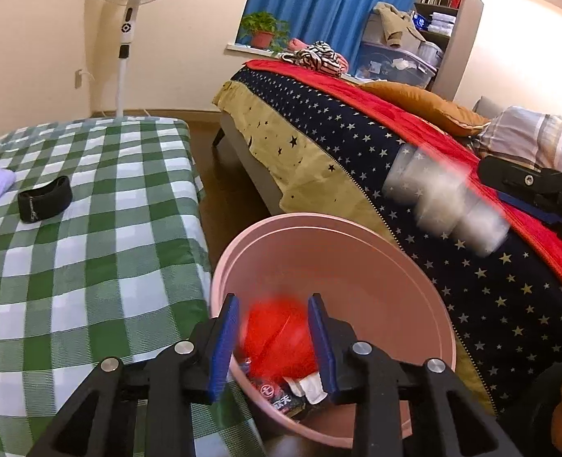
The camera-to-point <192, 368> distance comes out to 6.7 centimetres.
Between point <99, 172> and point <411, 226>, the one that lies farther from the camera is point <411, 226>.
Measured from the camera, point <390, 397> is 5.3 centimetres away.
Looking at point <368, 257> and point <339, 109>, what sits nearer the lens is point <368, 257>.
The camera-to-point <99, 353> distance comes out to 10.9 centimetres.
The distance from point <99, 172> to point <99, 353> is 21.8 centimetres.
